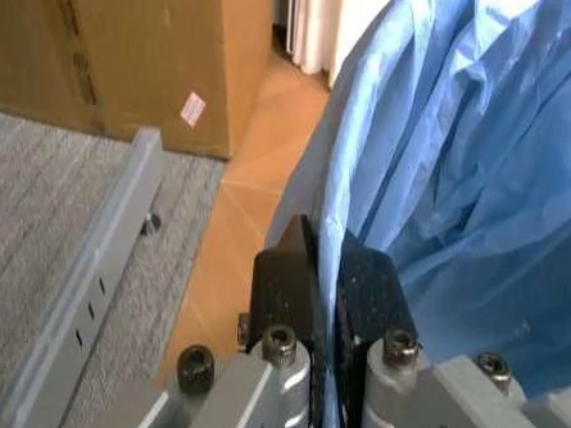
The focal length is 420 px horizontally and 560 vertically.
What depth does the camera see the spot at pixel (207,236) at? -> ~676 mm.
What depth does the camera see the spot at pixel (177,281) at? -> ~621 mm.
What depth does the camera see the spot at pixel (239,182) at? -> ~756 mm.
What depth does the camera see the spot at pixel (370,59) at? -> ~123 mm.
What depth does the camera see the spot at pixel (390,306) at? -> ~99 mm.
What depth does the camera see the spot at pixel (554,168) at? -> ~198 mm.
